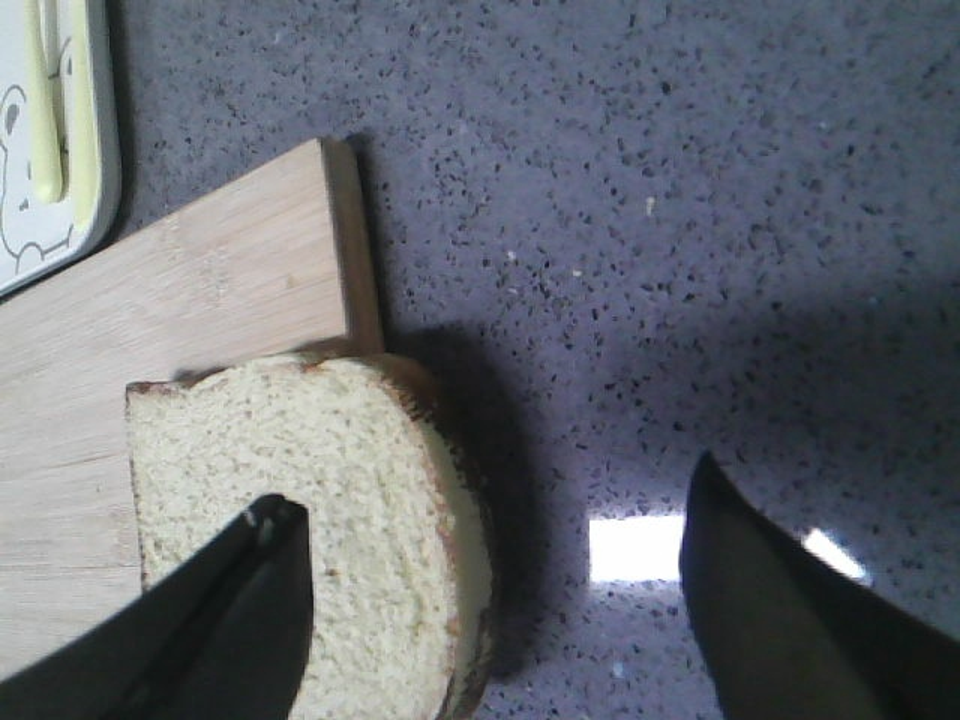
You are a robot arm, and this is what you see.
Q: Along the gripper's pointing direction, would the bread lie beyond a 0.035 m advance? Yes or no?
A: Yes.
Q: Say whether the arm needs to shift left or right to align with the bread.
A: Going by the photo, left.
